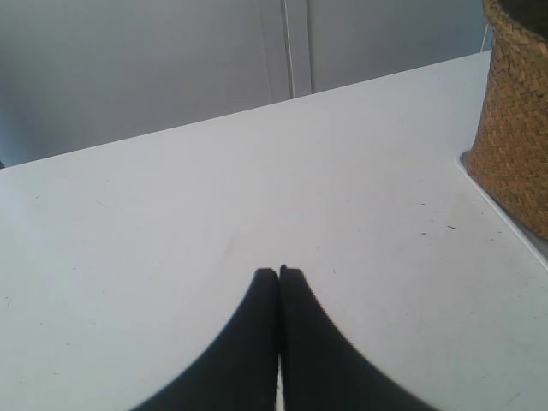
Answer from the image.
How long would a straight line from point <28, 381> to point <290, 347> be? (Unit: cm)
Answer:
About 44.0 centimetres, straight-line.
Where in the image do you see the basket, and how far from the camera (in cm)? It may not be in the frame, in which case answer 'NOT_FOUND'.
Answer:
<514, 128>, 40.8 centimetres
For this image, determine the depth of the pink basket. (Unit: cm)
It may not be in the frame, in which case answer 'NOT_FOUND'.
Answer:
NOT_FOUND
